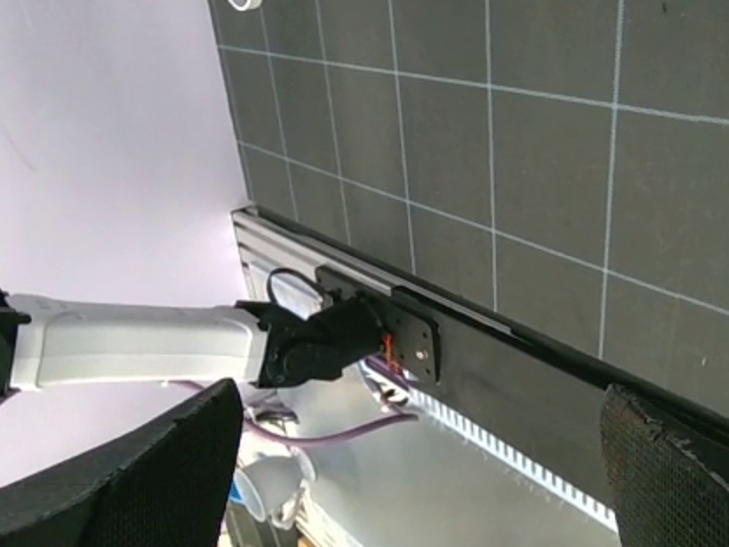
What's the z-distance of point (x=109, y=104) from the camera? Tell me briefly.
Maybe 804 mm.

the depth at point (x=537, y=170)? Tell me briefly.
It's about 465 mm away.

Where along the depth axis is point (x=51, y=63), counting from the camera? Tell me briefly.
Looks like 758 mm.

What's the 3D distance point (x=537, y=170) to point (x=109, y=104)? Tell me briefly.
537 mm or so.

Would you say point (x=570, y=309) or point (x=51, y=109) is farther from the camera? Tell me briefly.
Farther: point (x=51, y=109)

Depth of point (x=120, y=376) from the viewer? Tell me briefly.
Somewhere near 532 mm.

